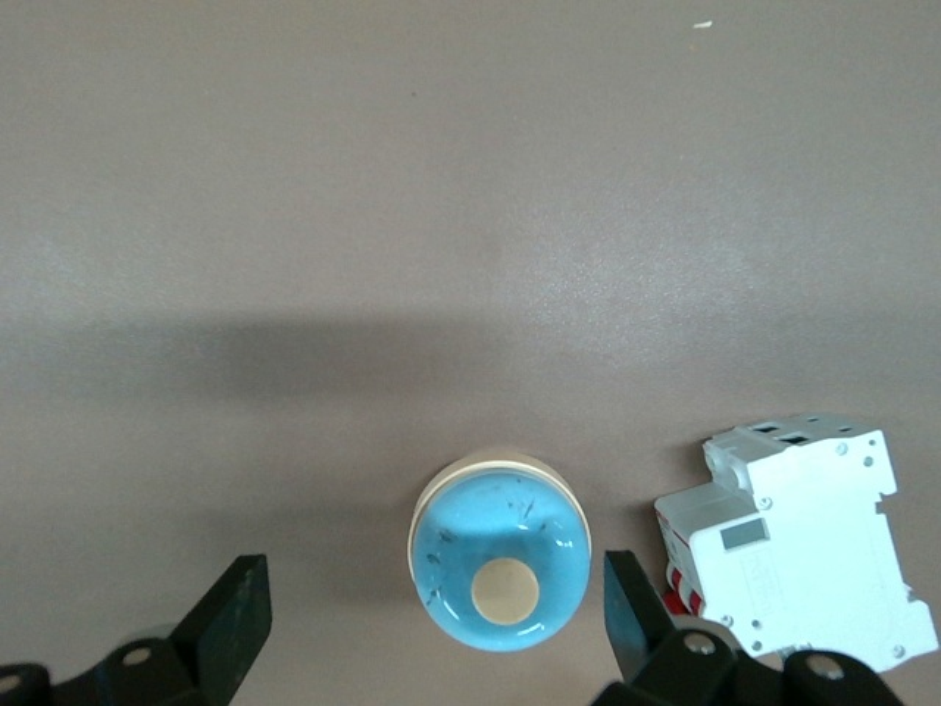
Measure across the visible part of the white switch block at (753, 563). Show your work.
Actual size ≈ 6.9 cm
Edges: (670, 586), (889, 528)
Apparent size = √((889 - 670)² + (586 - 528)²) = 227 px
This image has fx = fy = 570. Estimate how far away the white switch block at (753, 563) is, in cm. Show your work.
Distance = focal length × actual size / apparent size = 570 × 6.9 / 227 = 17.3 cm
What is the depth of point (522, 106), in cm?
19.7
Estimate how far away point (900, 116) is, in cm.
19.8
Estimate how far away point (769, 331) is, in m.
0.20
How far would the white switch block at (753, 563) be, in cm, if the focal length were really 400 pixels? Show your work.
Distance = focal length × actual size / apparent size = 400 × 6.9 / 227 = 12.2 cm
